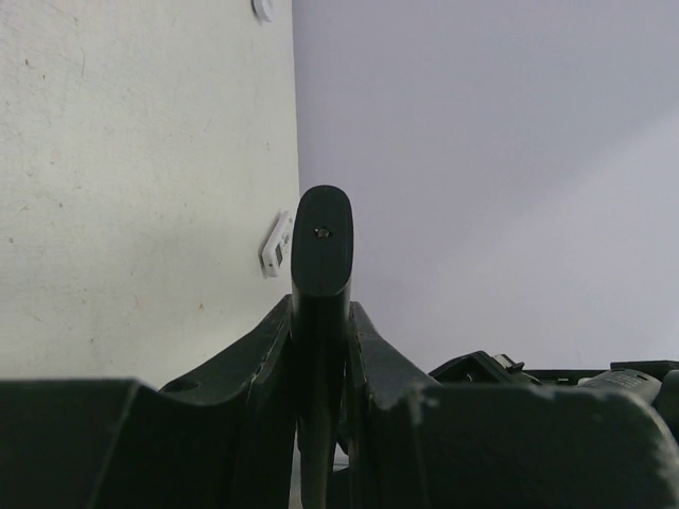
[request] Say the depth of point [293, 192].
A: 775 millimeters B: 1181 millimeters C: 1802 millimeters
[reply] A: 775 millimeters
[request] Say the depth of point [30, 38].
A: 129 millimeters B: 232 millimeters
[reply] B: 232 millimeters
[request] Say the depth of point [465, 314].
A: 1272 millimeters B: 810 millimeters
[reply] B: 810 millimeters
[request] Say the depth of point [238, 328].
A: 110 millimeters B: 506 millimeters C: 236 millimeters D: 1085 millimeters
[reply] B: 506 millimeters
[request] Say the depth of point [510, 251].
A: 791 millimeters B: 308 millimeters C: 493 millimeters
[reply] A: 791 millimeters
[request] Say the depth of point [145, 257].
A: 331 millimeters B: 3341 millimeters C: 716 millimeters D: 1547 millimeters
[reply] A: 331 millimeters
